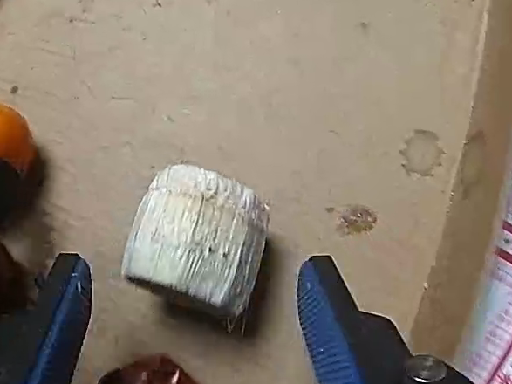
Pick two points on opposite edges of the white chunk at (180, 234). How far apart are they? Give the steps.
Real size ≈ 3.3 cm
Edge pixels: (135, 215), (260, 267)
Apparent size = √((260 - 135)² + (267 - 215)²) = 135 px
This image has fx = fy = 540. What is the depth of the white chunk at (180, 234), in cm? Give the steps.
Depth = focal length × real size / apparent size = 540 × 3.3 / 135 = 13.2 cm
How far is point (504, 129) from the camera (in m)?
0.115
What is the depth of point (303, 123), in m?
0.162
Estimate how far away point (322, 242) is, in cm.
14.6
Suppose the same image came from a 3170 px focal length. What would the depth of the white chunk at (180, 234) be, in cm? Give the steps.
Depth = focal length × real size / apparent size = 3170 × 3.3 / 135 = 77.5 cm
